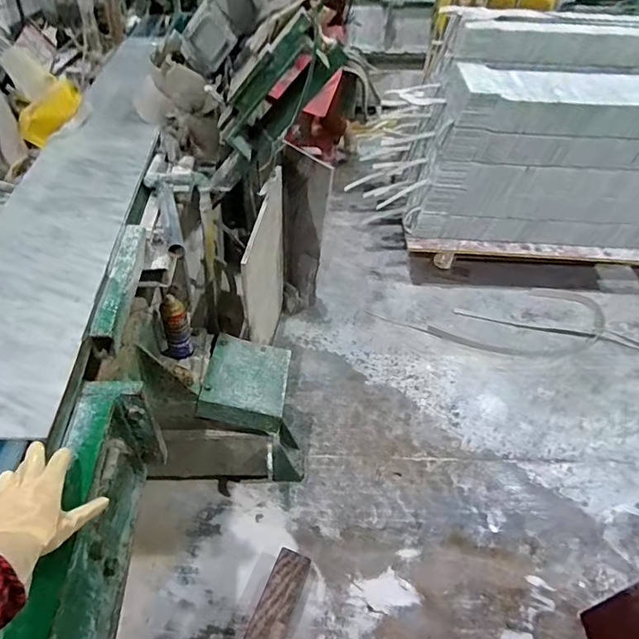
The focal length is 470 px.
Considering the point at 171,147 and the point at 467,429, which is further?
the point at 467,429

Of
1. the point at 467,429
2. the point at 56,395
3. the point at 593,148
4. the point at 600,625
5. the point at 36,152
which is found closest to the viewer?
the point at 56,395

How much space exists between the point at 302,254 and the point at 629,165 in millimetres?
1099

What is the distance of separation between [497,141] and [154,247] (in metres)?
1.21

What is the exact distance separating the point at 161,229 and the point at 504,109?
1.16 m

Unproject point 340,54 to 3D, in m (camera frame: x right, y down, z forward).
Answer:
(0.040, -0.649, 1.305)

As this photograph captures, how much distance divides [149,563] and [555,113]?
1796 millimetres

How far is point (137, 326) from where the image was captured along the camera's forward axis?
102.4cm

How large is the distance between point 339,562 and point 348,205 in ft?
6.03

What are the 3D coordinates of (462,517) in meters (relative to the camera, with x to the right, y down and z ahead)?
(0.402, 0.567, 1.299)

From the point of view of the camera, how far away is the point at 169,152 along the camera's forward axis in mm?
1324

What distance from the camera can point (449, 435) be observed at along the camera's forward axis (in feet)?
4.97

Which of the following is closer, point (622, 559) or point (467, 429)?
point (622, 559)

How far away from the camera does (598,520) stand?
4.406 ft

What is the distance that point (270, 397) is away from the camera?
1.17 meters

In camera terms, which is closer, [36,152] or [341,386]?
[36,152]

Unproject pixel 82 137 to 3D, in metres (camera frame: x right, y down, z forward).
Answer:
(-0.652, -0.485, 1.300)

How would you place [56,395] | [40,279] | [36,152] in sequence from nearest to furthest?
[56,395] → [40,279] → [36,152]

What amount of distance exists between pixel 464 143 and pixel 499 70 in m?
0.33

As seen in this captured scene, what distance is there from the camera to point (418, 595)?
1128 millimetres

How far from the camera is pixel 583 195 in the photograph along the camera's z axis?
5.926 ft

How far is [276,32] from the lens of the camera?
1.16 m

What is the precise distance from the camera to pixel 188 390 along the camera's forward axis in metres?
1.09
